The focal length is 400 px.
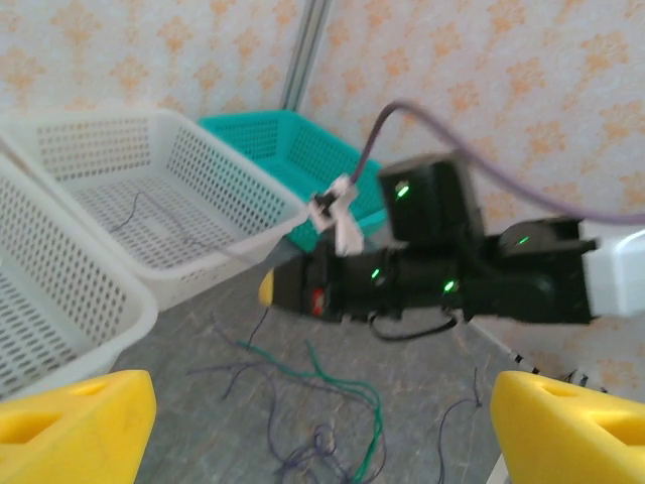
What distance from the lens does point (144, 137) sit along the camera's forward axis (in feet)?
2.156

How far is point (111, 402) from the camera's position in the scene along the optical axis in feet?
0.254

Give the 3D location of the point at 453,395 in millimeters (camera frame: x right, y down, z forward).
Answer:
(176, 199, 513)

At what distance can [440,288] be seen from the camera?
0.995 ft

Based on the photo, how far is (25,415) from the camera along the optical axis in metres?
0.072

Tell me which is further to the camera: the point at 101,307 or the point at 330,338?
the point at 330,338

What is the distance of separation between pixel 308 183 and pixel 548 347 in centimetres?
53.5

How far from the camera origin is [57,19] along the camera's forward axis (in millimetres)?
498

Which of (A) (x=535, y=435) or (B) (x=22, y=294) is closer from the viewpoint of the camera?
(A) (x=535, y=435)

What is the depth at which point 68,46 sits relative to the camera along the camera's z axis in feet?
1.716

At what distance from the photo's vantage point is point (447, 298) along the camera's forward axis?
303 millimetres

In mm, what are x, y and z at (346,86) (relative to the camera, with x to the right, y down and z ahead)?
(56, -310, 781)

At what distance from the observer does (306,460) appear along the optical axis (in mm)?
391

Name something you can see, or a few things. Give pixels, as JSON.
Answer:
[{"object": "green cable", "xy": [343, 381]}]

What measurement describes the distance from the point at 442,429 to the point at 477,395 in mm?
87

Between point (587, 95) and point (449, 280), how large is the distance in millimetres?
427

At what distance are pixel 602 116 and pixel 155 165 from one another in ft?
2.247

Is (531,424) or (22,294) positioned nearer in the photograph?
(531,424)
